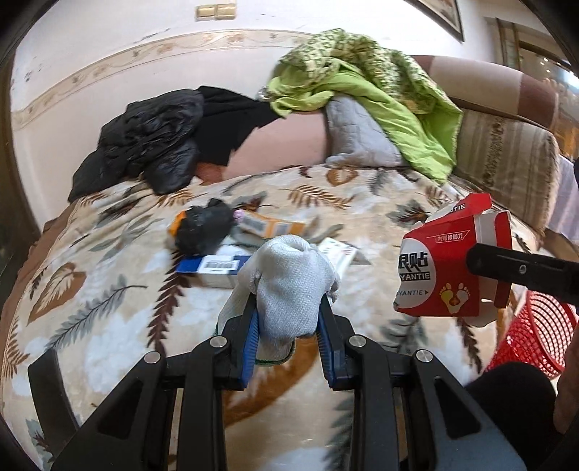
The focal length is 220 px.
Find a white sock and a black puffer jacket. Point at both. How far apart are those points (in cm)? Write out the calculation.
White sock: pixel (293, 286), depth ≈ 8.8 cm
Black puffer jacket: pixel (148, 144), depth ≈ 49.4 cm
Gap in the image plane ≈ 49.1 cm
Depth gap = 49.4 − 8.8 = 40.6 cm
Total distance = √(gap in the image plane² + depth gap²) = √(49.1² + 40.6²) = 63.7 cm
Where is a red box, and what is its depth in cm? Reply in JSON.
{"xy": [449, 268], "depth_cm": 11.5}
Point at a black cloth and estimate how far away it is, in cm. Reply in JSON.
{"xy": [231, 120], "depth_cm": 62.1}
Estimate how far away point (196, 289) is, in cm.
27.0
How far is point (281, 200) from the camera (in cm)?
48.3
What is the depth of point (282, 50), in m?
0.728
